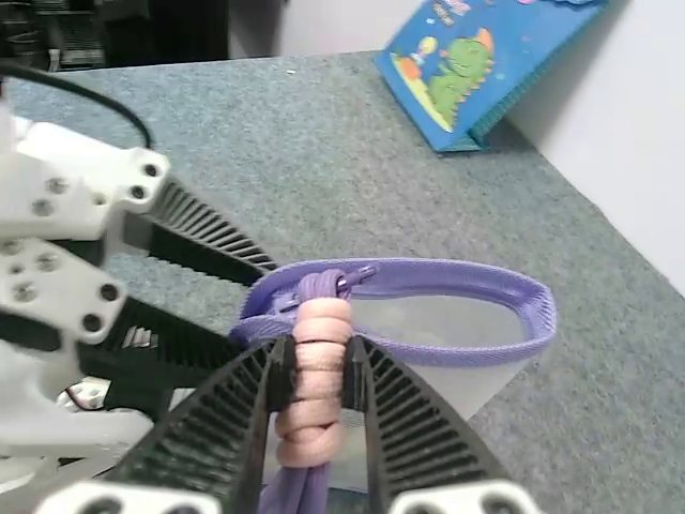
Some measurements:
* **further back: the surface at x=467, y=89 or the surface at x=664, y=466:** The surface at x=467, y=89.
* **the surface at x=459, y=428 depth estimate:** 94 mm.
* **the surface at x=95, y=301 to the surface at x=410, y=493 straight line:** 101 mm.
